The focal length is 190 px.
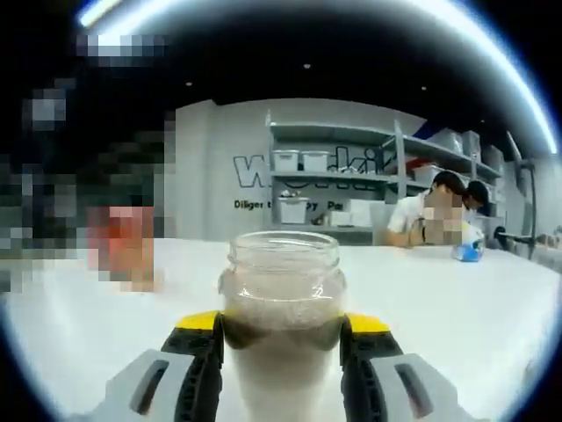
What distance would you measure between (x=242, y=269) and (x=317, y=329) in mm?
52

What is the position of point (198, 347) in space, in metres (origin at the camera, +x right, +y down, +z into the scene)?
(-0.038, 0.056, 0.065)

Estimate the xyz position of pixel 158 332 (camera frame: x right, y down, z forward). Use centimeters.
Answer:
(-20.2, 17.3, 21.5)

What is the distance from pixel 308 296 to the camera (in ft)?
0.284

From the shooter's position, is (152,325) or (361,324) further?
(152,325)

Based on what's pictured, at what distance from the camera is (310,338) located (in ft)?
0.285

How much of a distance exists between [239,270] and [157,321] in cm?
29.4

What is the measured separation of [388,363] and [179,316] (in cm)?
35.2

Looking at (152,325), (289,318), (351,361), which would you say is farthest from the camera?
(152,325)

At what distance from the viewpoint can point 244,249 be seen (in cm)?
9.5

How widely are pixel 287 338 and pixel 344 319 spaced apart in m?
0.040

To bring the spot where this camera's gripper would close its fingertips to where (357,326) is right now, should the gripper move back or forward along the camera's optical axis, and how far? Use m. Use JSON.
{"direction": "back", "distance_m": 0.042}

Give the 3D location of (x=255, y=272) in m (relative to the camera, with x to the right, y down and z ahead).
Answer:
(-0.013, 0.023, 0.090)

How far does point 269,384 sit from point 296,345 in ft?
0.145

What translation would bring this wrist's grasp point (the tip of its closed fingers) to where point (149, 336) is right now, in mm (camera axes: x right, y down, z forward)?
(-222, 119, 70)

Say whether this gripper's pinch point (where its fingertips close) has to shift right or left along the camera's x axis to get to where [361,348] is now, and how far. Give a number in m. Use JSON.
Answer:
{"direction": "right", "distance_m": 0.024}

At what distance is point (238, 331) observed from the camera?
86 millimetres

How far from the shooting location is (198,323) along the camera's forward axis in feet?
0.281

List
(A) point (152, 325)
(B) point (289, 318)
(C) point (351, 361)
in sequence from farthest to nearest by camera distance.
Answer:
(A) point (152, 325), (B) point (289, 318), (C) point (351, 361)

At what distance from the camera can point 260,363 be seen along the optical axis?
87mm

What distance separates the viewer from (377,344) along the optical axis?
6.6 cm

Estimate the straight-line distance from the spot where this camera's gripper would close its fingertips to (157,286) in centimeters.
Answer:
45.9

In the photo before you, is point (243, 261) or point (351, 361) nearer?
point (351, 361)

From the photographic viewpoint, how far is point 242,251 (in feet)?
0.312

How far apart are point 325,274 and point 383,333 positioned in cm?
4.7

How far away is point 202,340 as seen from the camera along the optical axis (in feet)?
0.234

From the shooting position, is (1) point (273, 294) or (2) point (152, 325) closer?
(1) point (273, 294)
